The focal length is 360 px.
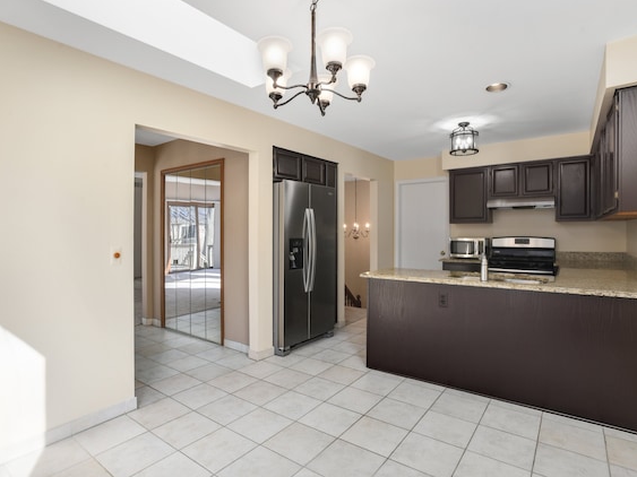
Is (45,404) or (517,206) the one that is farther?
(517,206)

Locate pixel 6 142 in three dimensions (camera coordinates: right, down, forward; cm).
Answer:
(-187, -57, 207)

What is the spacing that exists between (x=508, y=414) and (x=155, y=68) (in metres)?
3.71

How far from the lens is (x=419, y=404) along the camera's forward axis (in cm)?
284

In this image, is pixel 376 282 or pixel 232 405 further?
pixel 376 282

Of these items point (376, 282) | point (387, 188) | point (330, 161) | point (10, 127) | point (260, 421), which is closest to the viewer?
point (10, 127)

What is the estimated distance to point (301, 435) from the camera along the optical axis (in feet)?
7.76

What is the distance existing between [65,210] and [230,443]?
1.87 metres

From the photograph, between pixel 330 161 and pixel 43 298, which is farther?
pixel 330 161

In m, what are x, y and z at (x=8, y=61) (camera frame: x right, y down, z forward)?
(-1.87, -1.07, 2.09)

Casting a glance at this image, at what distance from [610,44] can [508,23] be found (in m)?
0.84

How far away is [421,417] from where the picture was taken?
2629mm

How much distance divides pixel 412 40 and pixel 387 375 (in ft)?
9.22

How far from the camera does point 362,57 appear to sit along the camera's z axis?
77.6 inches

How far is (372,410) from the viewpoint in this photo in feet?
8.91

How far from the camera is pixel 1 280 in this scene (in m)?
2.06

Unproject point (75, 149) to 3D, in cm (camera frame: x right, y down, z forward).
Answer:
(-165, -60, 237)

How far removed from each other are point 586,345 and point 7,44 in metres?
4.28

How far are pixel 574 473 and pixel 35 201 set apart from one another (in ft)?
11.7

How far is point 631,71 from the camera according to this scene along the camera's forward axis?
8.03 ft

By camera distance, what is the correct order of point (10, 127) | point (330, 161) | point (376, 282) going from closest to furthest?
point (10, 127) → point (376, 282) → point (330, 161)

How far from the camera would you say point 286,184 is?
153 inches

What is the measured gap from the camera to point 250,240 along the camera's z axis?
380cm
